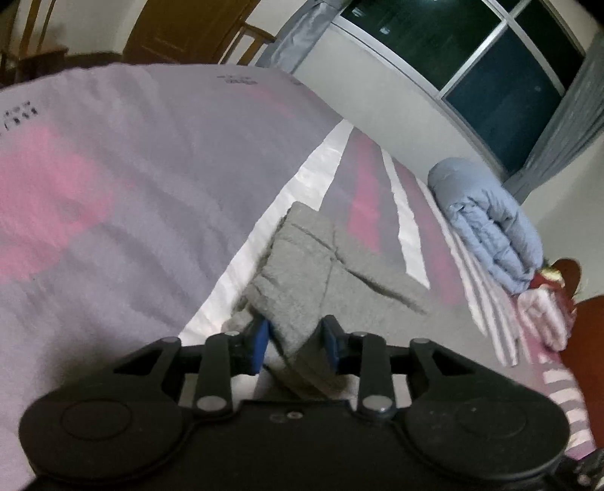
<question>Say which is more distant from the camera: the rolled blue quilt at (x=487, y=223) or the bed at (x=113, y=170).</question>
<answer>I'd go with the rolled blue quilt.</answer>
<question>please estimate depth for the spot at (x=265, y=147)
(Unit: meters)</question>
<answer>Close to 0.362 meters.</answer>
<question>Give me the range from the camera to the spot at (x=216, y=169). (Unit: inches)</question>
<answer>It's 10.1 inches away.</answer>
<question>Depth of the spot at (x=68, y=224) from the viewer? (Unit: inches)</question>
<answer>That's 4.9 inches.</answer>
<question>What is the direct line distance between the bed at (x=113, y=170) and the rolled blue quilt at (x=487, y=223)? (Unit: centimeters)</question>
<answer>I get 104.0 centimeters.</answer>
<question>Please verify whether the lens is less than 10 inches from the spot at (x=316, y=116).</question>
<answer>no</answer>
